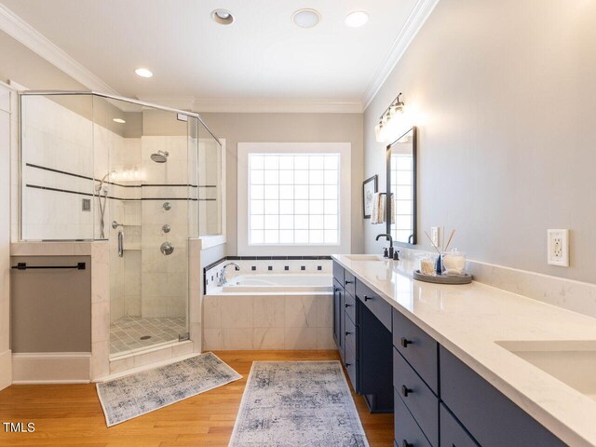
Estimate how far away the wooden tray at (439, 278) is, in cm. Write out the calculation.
Edge pixels: (413, 276), (472, 280)
Physical size ≈ 28.7 cm
Size in pixels = sqrt((472 - 413)^2 + (280 - 276)^2) = 59 px
Focal length ≈ 300 px
Depth = focal length * physical size / size in pixels = 300 * 28.7 / 59 = 145.9 cm
